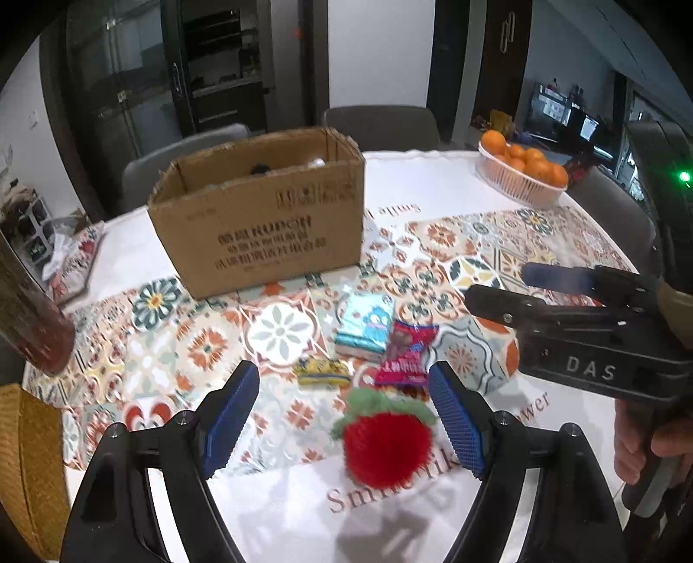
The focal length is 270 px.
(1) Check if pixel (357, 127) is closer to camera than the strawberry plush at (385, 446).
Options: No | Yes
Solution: No
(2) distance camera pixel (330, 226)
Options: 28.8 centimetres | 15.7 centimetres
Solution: 28.8 centimetres
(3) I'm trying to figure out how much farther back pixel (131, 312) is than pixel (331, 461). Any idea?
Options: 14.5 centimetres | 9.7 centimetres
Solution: 9.7 centimetres
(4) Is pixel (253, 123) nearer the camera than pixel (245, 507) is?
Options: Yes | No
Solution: No
